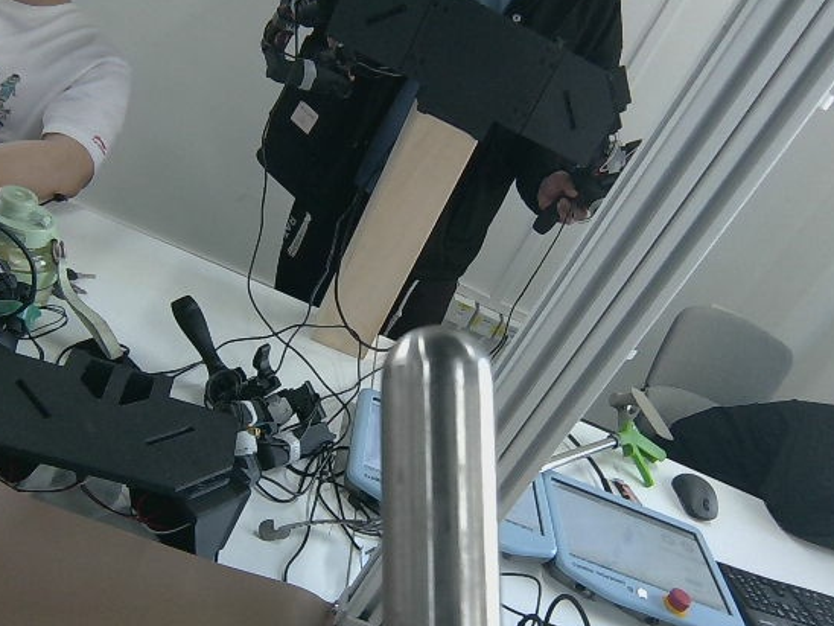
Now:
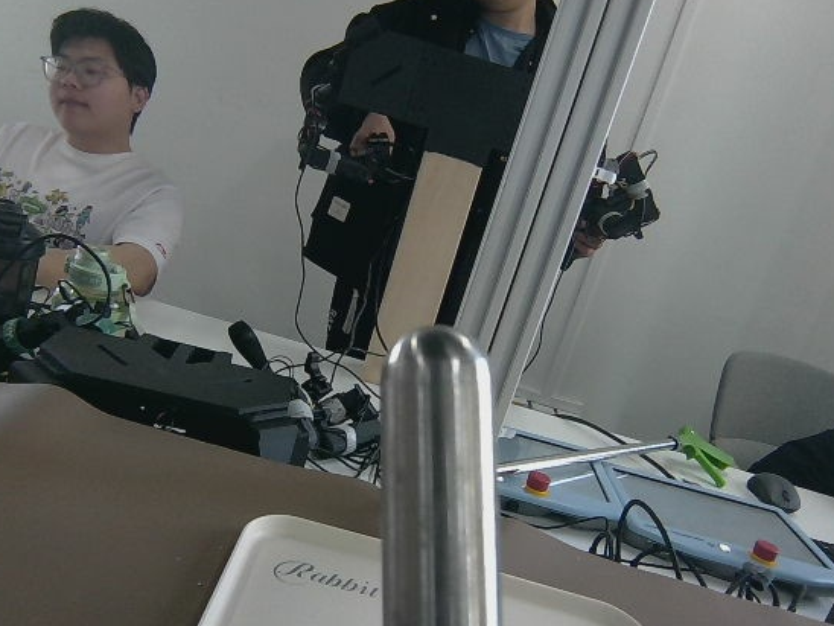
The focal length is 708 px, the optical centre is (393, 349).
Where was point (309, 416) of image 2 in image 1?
[253, 450]
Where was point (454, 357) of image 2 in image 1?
moved
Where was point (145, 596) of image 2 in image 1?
out of view
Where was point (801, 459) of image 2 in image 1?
[725, 430]
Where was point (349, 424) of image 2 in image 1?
[293, 429]
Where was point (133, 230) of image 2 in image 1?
[66, 116]
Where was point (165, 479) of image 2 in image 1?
[87, 609]
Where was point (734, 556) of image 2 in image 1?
[649, 604]
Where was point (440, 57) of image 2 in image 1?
[453, 3]
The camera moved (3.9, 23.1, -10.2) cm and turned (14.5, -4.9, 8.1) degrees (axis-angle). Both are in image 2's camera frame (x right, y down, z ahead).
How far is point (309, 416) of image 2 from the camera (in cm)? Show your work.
In image 1: (253, 450)
Lens distortion: small
Corrected for the turn = (253, 450) rotated by (-14.5, 4.9, -8.1) degrees = (337, 657)
Disparity in y = 657 - 416 = 241 px
Pixels from centre = 657 - 349 = 308 px
Depth = (focal length * move down - pixels from centre * move ahead) / disparity = (708 * 23.1 - 308 * (-10.2)) / 241 = (16354.8 - (-3141.6)) / 241 = 19496.4 / 241 = 80.9 cm
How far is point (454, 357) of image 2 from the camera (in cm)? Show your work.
In image 1: it moved, so can't triangulate
Depth by eye: about 12.7 cm
